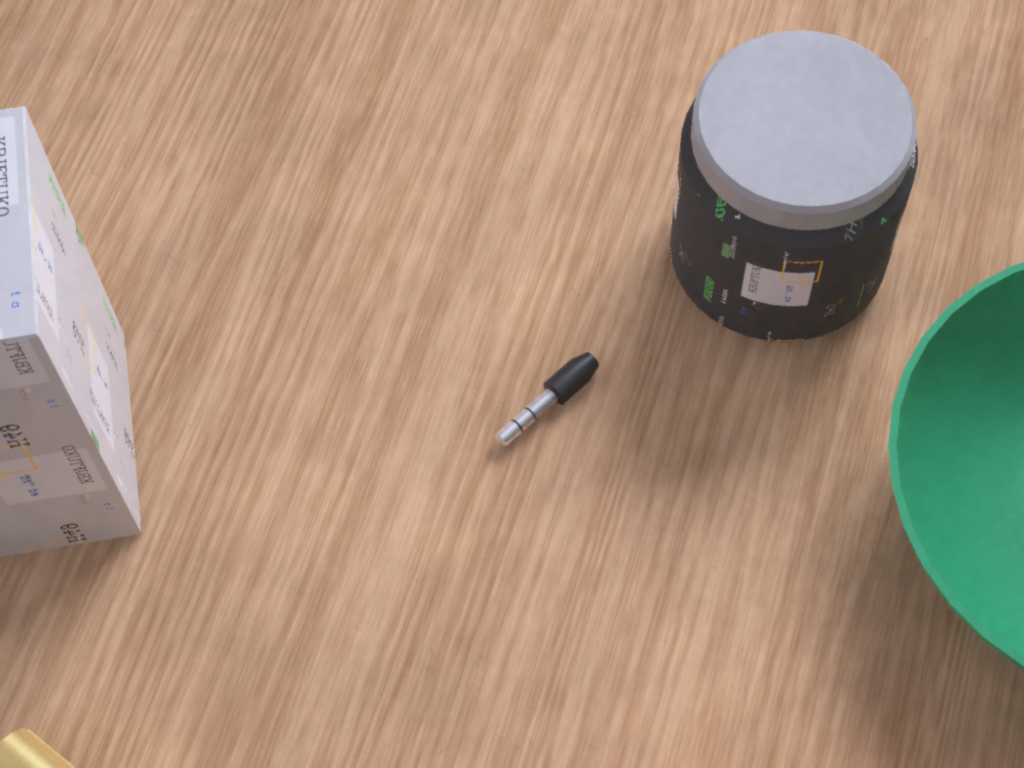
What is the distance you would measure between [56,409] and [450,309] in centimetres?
19.5

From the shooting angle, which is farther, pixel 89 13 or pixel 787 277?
pixel 89 13

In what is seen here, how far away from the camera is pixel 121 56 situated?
32.30 inches

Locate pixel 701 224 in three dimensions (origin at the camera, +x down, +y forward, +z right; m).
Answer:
(-0.061, 0.699, 0.072)

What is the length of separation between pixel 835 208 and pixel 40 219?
278 mm

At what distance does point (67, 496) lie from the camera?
2.211 ft

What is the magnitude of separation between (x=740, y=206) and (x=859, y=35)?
18.4 cm

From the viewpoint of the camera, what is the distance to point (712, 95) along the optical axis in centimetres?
68.4

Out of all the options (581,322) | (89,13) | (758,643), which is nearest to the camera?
(758,643)

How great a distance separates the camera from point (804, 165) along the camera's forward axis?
66.9 cm

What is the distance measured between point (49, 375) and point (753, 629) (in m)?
0.28

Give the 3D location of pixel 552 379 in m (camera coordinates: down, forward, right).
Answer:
(-0.002, 0.729, 0.016)

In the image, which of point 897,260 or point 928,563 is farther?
point 897,260

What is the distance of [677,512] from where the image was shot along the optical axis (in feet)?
2.34

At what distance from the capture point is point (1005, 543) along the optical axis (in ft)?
2.30

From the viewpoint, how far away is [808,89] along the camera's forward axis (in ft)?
2.25

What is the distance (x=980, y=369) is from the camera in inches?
28.08

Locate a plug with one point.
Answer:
(552,394)
